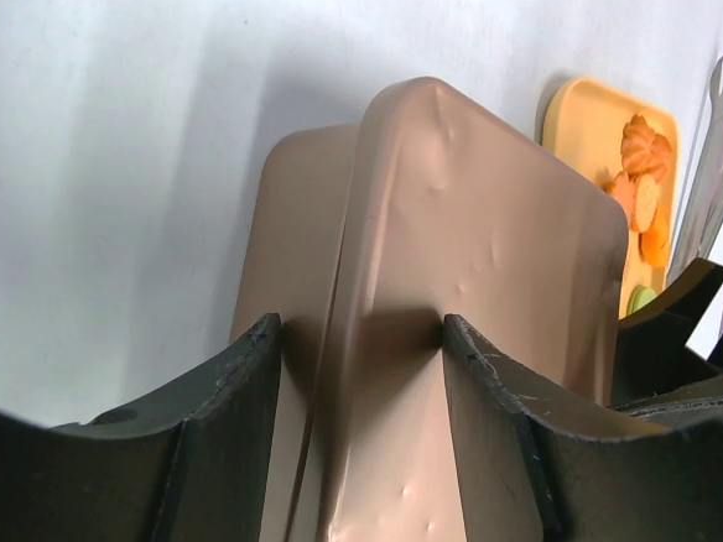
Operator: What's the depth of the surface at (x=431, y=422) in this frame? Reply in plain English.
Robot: The surface at (x=431, y=422) appears at a camera distance of 0.143 meters.
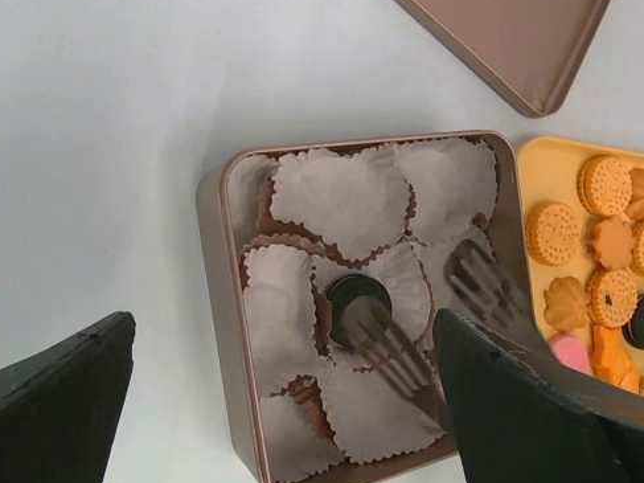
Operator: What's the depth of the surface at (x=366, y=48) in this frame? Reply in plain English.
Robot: The surface at (x=366, y=48) appears at a camera distance of 0.341 meters.
